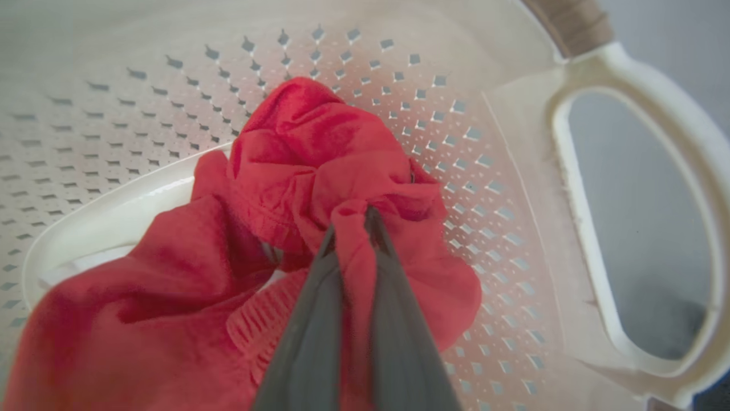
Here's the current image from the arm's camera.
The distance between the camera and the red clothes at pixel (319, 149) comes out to 137 millimetres.
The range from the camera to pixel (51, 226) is 166 millimetres.
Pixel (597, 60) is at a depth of 75 millimetres.
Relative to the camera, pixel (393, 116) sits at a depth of 158 millimetres.
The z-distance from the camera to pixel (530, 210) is 119 millimetres.
